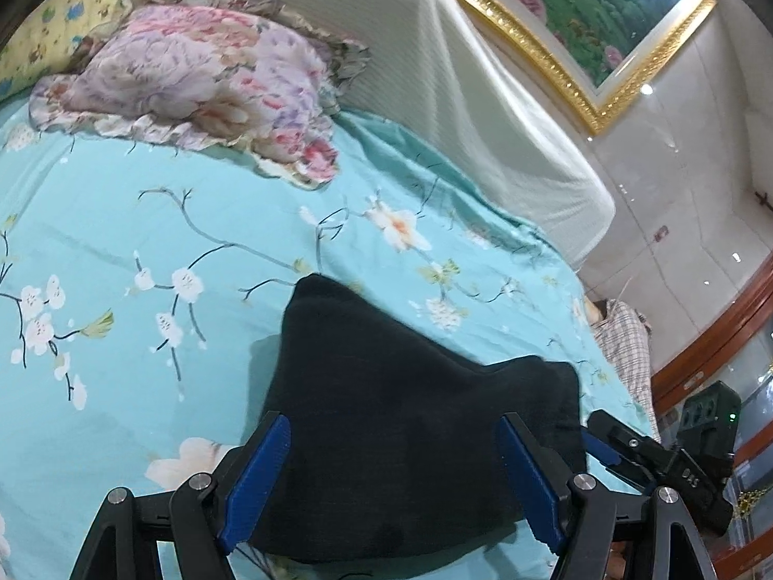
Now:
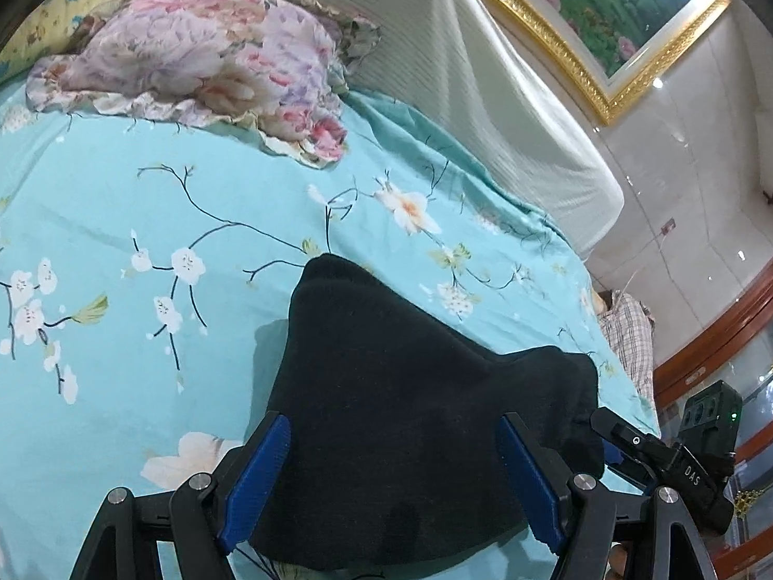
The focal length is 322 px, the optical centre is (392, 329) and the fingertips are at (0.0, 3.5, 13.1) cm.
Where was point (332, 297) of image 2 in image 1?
[321, 314]
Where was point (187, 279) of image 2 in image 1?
[187, 297]
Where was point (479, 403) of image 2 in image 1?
[460, 410]
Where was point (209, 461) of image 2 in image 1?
[207, 463]
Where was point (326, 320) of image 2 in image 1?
[314, 335]
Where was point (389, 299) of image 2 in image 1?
[374, 317]
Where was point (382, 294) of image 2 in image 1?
[367, 312]
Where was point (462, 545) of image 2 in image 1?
[456, 545]
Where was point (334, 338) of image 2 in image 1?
[321, 351]
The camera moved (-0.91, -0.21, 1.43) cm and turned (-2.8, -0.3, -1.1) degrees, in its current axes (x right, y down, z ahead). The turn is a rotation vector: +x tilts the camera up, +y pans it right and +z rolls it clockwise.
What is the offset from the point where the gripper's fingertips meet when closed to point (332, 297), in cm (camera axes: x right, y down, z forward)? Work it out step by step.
In image 1: (321, 314)
Lens distortion: too large to triangulate
Depth by eye ~ 17.1 cm
Right of the camera = (x - centre x) * depth / focal length = (332 - 392) * 17.1 / 322 = -3.2 cm
Down from the camera = (y - centre y) * depth / focal length = (297 - 329) * 17.1 / 322 = -1.7 cm
Offset = (right, down, depth) - fingertips = (-3.2, -1.7, 17.1) - (0.0, 3.5, 13.1) = (-3.2, -5.2, 4.0) cm
If I closed now, would that point be between the fingertips? no
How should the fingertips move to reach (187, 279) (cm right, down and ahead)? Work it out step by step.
In image 1: (187, 297)
Lens distortion: too large to triangulate
Depth by eye ~ 18.1 cm
Right of the camera ~ -13.6 cm
Down from the camera ~ -3.3 cm
Offset = (right, down, depth) - fingertips = (-13.6, -3.3, 18.1) - (0.0, 3.5, 13.1) = (-13.6, -6.8, 5.0) cm
If I closed now, would that point be between the fingertips? no
